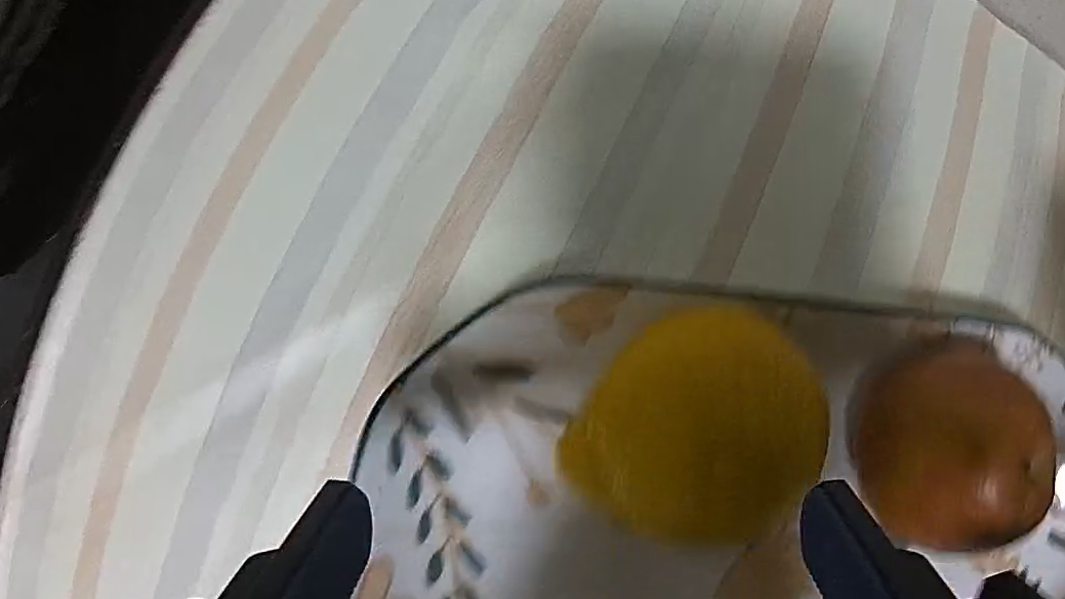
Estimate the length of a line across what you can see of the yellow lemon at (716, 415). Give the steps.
True size ≈ 6.1 cm
Endpoints: (628, 531), (782, 331)
Size in pixels = √((782 − 628)² + (531 − 331)²) = 252 px
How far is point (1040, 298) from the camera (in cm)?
22.0
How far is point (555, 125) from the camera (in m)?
0.21
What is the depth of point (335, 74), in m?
0.21
